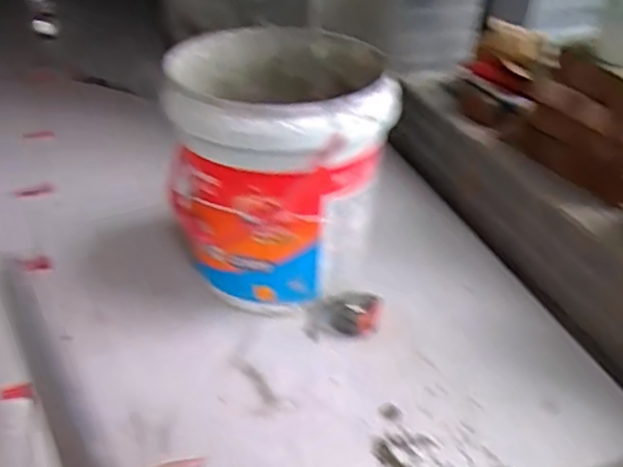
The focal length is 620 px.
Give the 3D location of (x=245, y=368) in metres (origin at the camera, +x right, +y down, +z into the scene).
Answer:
(-0.088, 0.180, 0.818)

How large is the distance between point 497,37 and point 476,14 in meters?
0.077

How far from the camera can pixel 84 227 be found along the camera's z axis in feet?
4.048

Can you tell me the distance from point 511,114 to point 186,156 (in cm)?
63.8

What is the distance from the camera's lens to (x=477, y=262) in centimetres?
92.6

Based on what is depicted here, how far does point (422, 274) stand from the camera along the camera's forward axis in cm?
89.2

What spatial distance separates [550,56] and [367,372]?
66.3 centimetres

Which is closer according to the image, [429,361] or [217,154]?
[217,154]

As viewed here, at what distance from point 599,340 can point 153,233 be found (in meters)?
0.718

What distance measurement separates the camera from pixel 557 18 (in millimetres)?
1351

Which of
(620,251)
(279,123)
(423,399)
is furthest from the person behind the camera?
(620,251)

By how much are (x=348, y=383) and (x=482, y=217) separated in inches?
13.42

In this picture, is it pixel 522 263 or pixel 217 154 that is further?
pixel 522 263

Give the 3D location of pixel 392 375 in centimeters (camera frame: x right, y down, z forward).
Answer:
(11.3, 19.9, 85.9)

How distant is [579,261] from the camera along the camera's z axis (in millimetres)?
949

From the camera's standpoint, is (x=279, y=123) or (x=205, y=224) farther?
(x=205, y=224)

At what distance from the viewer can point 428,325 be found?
87.6 cm

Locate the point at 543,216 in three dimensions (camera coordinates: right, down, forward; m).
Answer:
(0.360, -0.027, 0.954)

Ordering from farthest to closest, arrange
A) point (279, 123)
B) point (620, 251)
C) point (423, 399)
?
point (620, 251) → point (423, 399) → point (279, 123)

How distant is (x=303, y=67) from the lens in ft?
2.959

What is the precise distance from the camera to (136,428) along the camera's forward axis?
736mm

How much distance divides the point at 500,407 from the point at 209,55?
62.1 centimetres

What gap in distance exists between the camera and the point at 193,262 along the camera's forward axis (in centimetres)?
92.4
